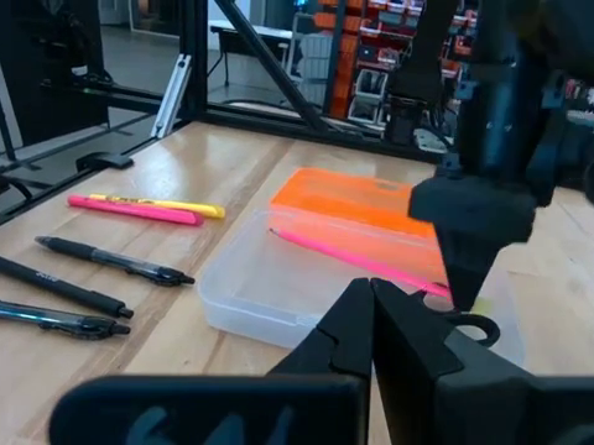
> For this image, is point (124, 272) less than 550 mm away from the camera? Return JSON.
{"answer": true}
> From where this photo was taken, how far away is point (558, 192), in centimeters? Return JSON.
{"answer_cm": 60.0}
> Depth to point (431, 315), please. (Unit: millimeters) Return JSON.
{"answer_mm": 79}
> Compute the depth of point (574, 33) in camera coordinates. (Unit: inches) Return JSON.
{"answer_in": 5.6}
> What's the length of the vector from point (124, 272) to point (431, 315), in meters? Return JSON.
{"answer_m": 0.301}
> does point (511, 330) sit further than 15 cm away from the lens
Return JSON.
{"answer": true}
